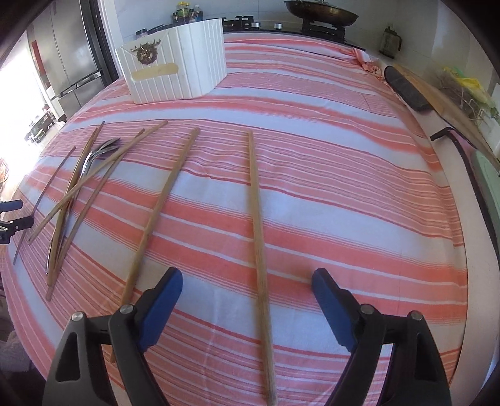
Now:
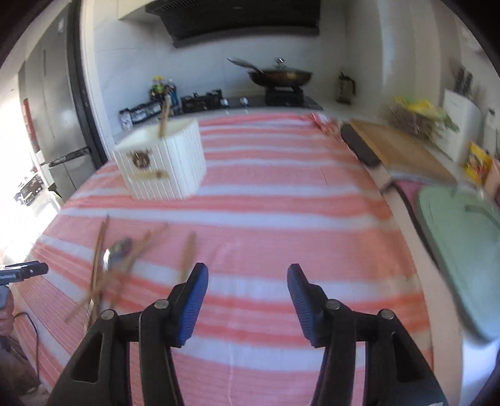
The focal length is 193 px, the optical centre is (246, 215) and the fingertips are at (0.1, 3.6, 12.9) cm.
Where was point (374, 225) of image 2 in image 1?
[423, 168]
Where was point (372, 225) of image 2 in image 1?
[421, 167]
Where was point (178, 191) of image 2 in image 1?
[187, 89]
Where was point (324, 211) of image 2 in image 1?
[367, 134]
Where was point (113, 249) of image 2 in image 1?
[97, 151]
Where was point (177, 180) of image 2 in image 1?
[187, 75]
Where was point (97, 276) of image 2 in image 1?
[71, 184]
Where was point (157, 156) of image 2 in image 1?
[167, 47]
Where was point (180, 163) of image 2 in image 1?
[194, 56]
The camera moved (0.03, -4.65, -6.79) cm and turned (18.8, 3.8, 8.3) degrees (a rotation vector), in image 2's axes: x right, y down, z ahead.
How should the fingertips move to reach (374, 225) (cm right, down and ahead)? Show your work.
Match in image 1: (423, 168)
Lens distortion: too large to triangulate
Estimated depth ~ 25.2 cm
Right of the camera ~ 19.9 cm
Down from the camera ~ 1.4 cm
From the fingertips = (right, down, depth) - fingertips = (19.9, 1.4, 25.2) - (0.1, 3.6, 12.9) = (19.8, -2.2, 12.3) cm
Between the fingers? no
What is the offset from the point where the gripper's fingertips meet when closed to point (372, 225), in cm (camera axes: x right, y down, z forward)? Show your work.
Match in image 1: (421, 167)
Lens distortion: too large to triangulate
Estimated depth ~ 25.2 cm
Right of the camera ~ 19.5 cm
Down from the camera ~ 1.5 cm
From the fingertips = (right, down, depth) - fingertips = (19.5, 1.5, 25.2) - (0.1, 3.6, 12.9) = (19.4, -2.1, 12.3) cm
Between the fingers? no
